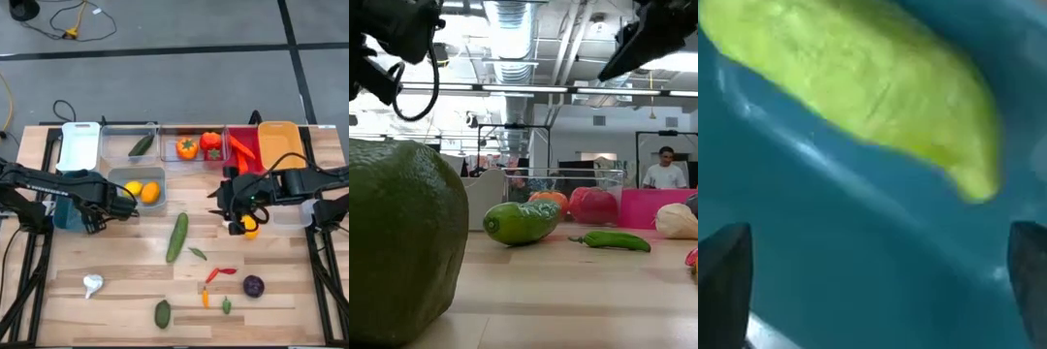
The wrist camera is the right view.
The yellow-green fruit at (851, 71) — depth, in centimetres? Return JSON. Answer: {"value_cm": 16.7}
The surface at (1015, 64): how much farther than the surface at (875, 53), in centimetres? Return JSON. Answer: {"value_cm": 2.7}
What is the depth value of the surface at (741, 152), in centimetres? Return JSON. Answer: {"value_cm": 24.1}
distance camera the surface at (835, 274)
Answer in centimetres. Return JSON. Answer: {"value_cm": 22.1}
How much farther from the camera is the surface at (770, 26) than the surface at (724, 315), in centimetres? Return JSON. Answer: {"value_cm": 8.4}
